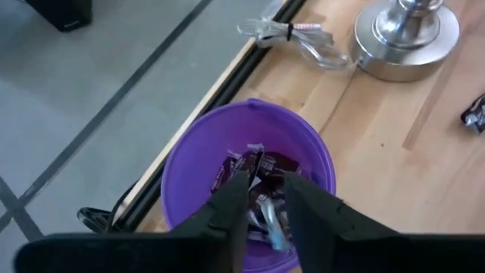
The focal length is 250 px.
(1) what's the in-plane offset to the bluish wrapper at (271, 222) from the tool tip's line
Measure in centimeters. Return JSON. Use signs: + is right and up.
Solution: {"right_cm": 1.7, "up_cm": -10.7}
